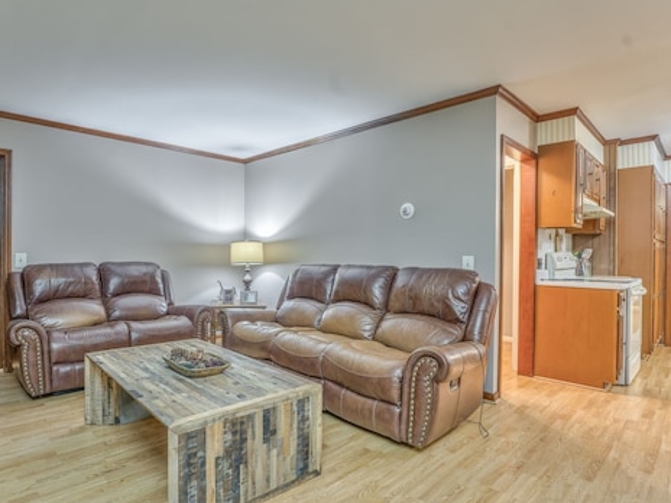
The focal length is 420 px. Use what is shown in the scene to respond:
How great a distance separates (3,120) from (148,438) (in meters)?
3.18

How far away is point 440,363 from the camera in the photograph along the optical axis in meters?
2.31

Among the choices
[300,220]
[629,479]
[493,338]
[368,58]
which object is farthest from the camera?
[300,220]

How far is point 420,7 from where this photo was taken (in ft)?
7.40

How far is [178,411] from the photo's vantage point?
5.51ft

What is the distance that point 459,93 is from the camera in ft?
11.2

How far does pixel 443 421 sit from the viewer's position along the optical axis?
2.47m

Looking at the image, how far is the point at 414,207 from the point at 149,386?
259 cm

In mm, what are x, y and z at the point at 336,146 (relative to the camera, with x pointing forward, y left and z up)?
(4464, 9, 1077)

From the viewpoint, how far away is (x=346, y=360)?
106 inches

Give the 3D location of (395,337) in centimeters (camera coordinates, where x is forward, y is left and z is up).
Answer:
(305, -42, -62)

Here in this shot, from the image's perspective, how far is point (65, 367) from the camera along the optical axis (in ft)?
9.95

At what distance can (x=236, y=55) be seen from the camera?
270cm

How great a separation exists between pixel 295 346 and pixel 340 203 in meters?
1.83

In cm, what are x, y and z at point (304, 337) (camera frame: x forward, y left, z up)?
(316, 24, -65)

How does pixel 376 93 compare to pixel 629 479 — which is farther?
pixel 376 93

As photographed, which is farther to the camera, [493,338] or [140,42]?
[493,338]

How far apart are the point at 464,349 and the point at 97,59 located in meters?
2.95

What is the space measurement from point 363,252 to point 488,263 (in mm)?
1247

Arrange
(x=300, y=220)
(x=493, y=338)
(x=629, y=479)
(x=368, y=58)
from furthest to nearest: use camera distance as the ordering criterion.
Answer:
(x=300, y=220) → (x=493, y=338) → (x=368, y=58) → (x=629, y=479)

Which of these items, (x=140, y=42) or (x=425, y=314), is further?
(x=425, y=314)

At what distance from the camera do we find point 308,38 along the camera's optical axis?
2527 mm

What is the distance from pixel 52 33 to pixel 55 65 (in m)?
0.45
